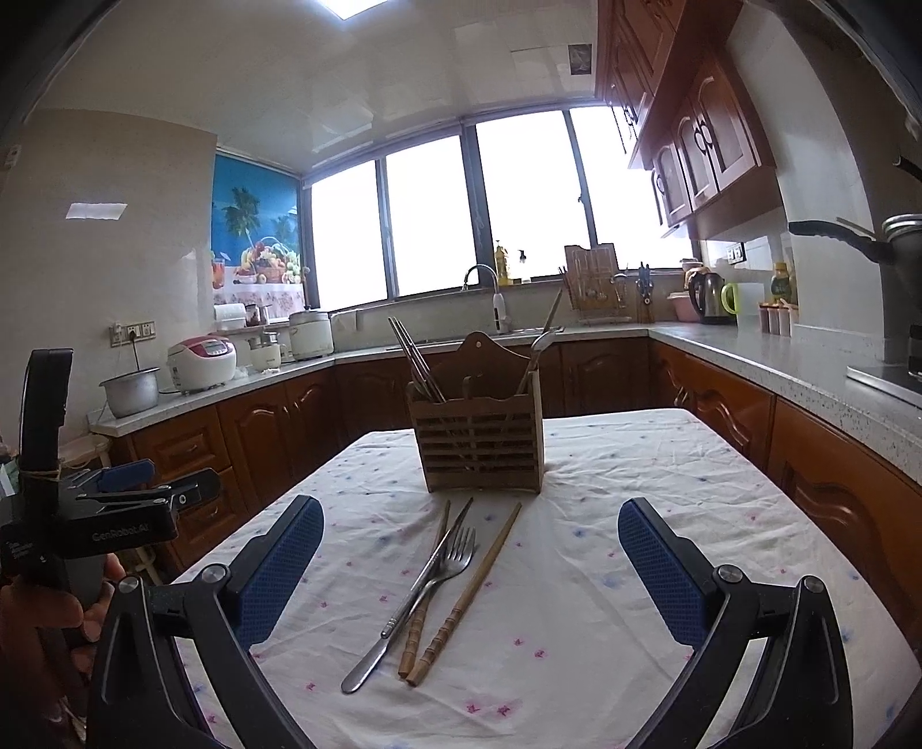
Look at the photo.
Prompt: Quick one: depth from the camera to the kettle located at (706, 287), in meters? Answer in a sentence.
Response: In this image, the depth of the kettle located at (706, 287) is roughly 1.205 m.

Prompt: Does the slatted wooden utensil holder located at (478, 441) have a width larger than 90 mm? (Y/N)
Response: Y

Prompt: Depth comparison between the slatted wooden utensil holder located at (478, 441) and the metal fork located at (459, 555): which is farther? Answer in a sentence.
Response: Seen from the camera, of the slatted wooden utensil holder located at (478, 441) and the metal fork located at (459, 555) the further one is the slatted wooden utensil holder.

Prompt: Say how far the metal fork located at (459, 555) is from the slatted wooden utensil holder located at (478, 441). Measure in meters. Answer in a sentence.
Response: The actual distance between the metal fork located at (459, 555) and the slatted wooden utensil holder located at (478, 441) is close to 0.140 m.

